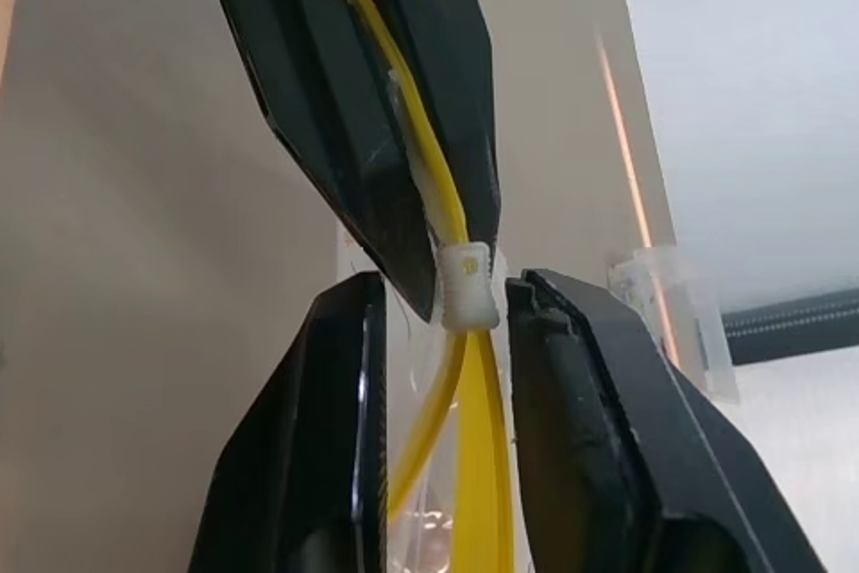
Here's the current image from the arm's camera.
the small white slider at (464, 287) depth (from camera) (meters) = 0.097
